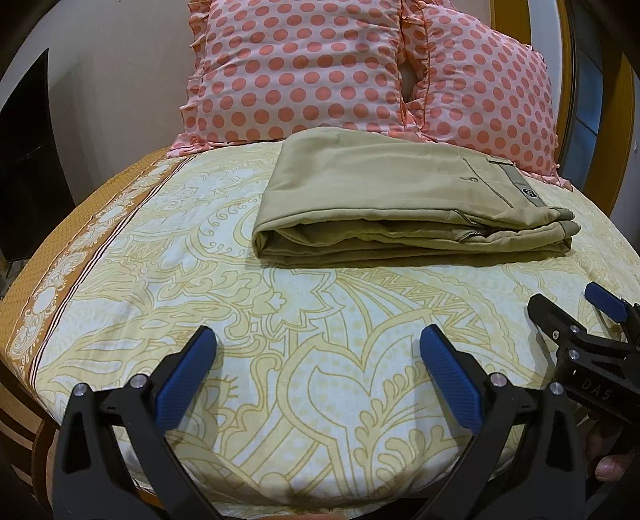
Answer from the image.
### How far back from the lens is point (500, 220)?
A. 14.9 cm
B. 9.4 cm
A

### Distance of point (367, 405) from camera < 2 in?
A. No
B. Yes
A

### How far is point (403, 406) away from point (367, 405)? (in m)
0.016 m.

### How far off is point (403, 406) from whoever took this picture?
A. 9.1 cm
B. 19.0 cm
A

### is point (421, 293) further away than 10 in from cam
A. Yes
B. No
B

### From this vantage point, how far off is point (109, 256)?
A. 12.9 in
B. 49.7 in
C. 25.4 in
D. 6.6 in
D

